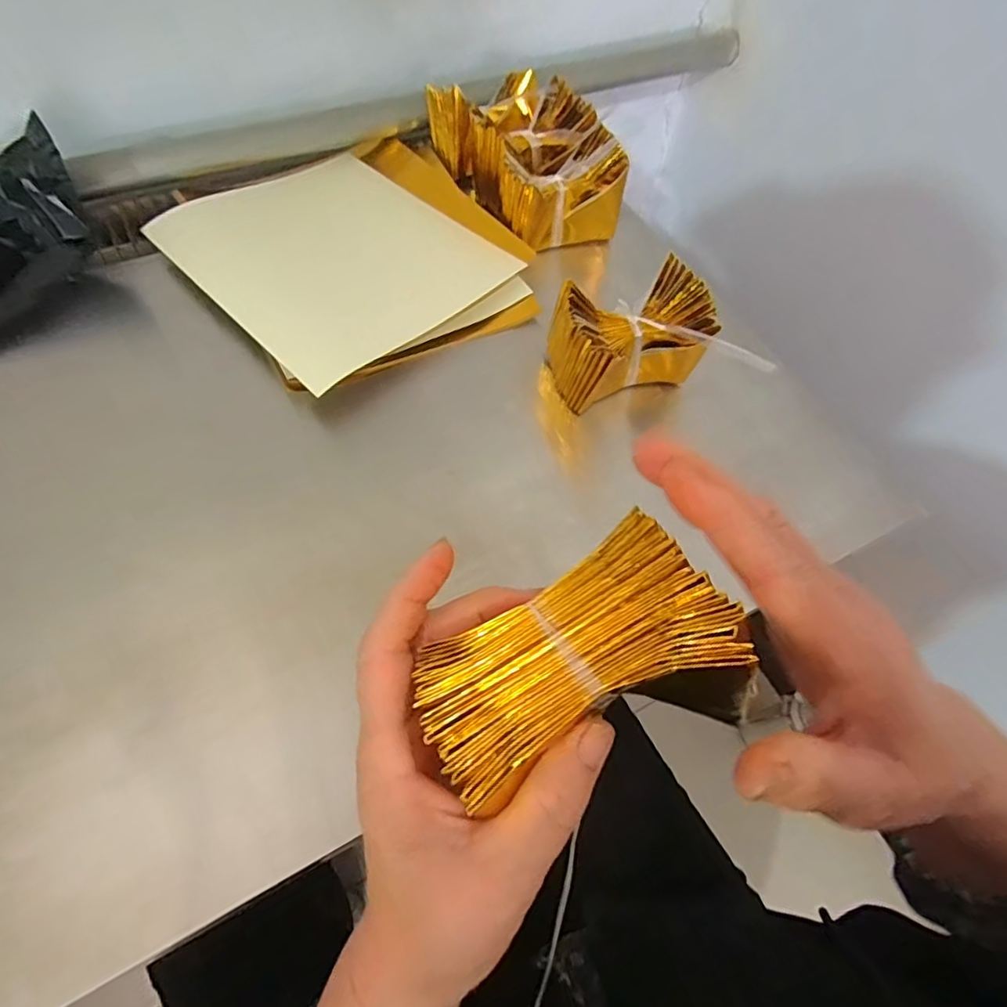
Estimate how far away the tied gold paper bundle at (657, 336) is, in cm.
42.7
